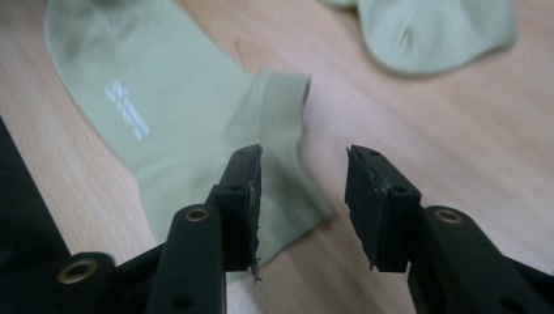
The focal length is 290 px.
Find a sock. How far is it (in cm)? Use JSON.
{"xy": [426, 35], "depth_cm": 14.8}
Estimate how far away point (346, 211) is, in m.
0.119
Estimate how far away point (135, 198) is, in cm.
13.0
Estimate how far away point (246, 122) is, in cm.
11.2
